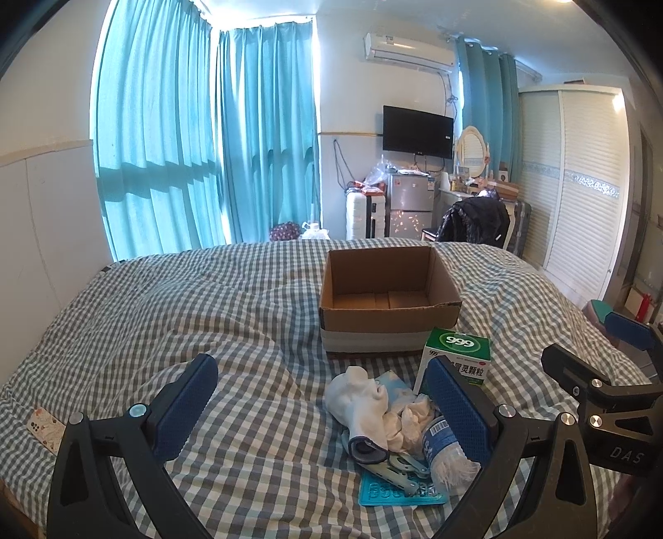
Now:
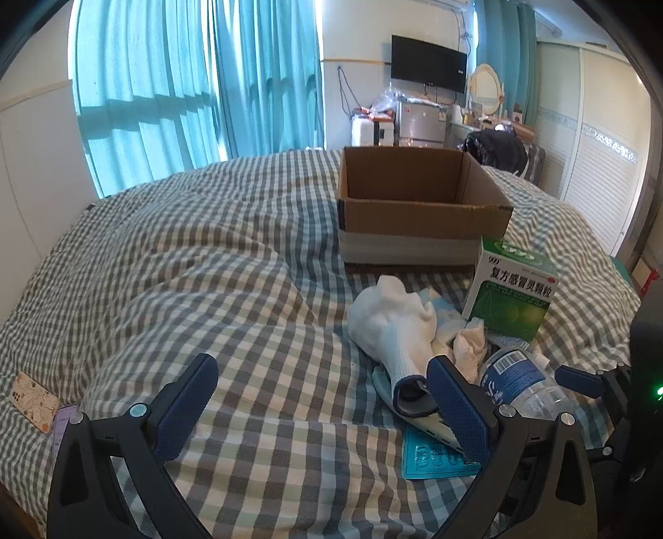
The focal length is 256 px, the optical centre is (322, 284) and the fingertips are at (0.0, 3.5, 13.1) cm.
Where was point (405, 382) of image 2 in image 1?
[355, 440]
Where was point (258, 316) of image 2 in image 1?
[260, 393]
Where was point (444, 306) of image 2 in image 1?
[399, 385]
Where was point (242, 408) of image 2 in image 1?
[251, 451]
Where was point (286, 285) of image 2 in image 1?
[281, 369]
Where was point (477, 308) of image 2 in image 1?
[424, 387]
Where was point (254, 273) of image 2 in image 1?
[257, 360]
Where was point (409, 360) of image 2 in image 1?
[359, 428]
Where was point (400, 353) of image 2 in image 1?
[354, 423]
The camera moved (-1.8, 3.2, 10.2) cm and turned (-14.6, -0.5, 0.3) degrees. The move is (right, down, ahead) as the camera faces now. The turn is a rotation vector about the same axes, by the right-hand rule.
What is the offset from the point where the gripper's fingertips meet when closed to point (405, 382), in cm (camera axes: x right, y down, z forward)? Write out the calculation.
In image 1: (355, 440)
Lens distortion: noticeable, but triangulation still works here
With the camera's turn undone = (355, 440) rotated by (14.6, 0.5, -0.3) degrees = (354, 361)
Shift in x = 354 − 405 = -51 px
Pixels from centre = 354 − 322 = 32 px
Depth = (focal length × move right − pixels from centre × move ahead) / shift = (256 × (-1.8) − 32 × 10.2) / (-51) = (-460.8 − 326.4) / (-51) = -787.2 / (-51) = 15.4 cm
Right of the camera ≈ 5.5 cm
Down from the camera ≈ 6.5 cm
From the fingertips = (right, down, depth) − fingertips = (5.5, 6.5, 15.4) − (0.0, 3.5, 13.1) = (5.5, 3.0, 2.3) cm
Between the fingers? no
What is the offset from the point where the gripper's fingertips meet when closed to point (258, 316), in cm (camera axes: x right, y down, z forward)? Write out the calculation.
In image 1: (260, 393)
Lens distortion: small
With the camera's turn undone = (260, 393) rotated by (14.6, 0.5, -0.3) degrees = (267, 322)
Shift in x = 267 − 258 = 9 px, too small to triangulate
Depth ≈ 23.3 cm
Right of the camera ≈ -6.0 cm
Down from the camera ≈ 3.0 cm
From the fingertips = (right, down, depth) − fingertips = (-6.0, 3.0, 23.3) − (0.0, 3.5, 13.1) = (-6.0, -0.5, 10.2) cm
Between the fingers? no
